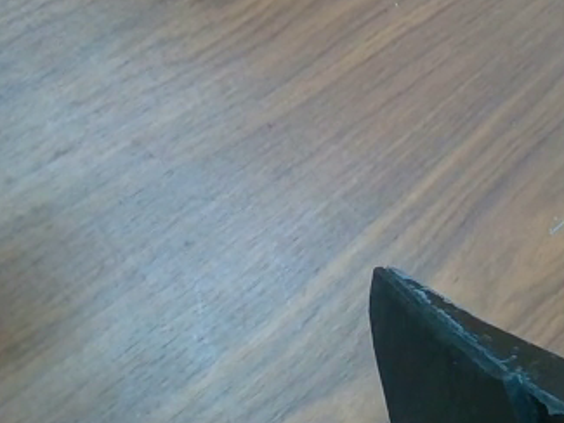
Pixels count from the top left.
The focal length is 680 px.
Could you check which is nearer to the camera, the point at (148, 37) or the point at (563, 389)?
I'd say the point at (563, 389).
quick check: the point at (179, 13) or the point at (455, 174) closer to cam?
Should be the point at (179, 13).
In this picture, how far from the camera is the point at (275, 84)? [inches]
Close to 11.6 in.
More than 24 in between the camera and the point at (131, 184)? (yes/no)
No.
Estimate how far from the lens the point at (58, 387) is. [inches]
I'd say 9.7 in.
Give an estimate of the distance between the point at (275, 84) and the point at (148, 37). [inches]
Around 2.3 in, point to point.
